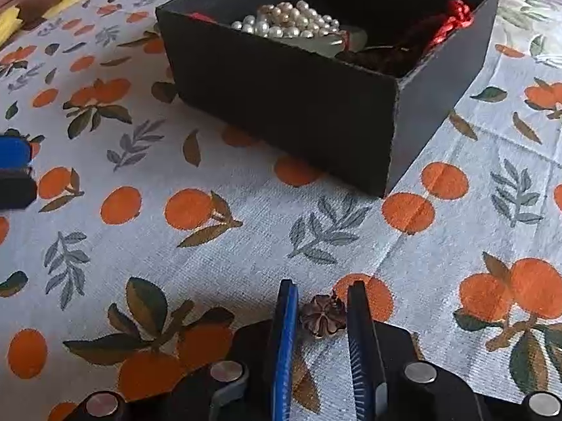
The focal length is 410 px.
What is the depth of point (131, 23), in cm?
28.3
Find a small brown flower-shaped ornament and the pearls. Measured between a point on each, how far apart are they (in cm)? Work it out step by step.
Small brown flower-shaped ornament: at (322, 315), depth ~ 12.6 cm
Pearls: at (288, 19), depth ~ 20.0 cm
Gap in the image plane ~ 13.3 cm
Depth gap = 20.0 - 12.6 = 7.4 cm
Straight-line distance = sqrt(gap in the image plane**2 + depth gap**2) = sqrt(13.3**2 + 7.4**2) = 15.2 cm
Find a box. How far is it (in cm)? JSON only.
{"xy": [292, 106], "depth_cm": 15.3}
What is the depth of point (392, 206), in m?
0.160
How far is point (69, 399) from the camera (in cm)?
10.7
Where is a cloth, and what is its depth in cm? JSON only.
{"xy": [553, 211], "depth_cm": 15.5}
